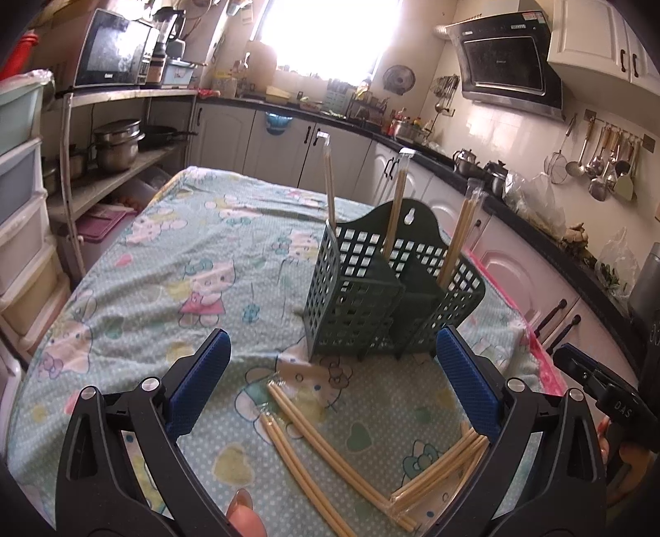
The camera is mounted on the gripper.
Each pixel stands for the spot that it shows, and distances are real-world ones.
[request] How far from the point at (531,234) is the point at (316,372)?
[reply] Approximately 24.7 inches.
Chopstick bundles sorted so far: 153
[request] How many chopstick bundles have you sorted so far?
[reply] I have sorted 153 chopstick bundles so far.
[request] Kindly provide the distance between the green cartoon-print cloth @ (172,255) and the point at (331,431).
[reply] Approximately 11.5 inches.
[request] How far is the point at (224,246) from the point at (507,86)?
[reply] Approximately 65.0 inches.
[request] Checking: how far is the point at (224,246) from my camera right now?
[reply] Approximately 13.9 inches.
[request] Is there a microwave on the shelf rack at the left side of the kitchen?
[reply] Yes, a microwave sits on top of the rack on the left.
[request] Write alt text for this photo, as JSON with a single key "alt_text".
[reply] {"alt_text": "A gripper with blue pads faces a dark perforated basket and bundles of chopsticks on a cartoon-print tablecloth in a kitchen."}
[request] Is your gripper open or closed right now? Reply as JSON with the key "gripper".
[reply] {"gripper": "open"}
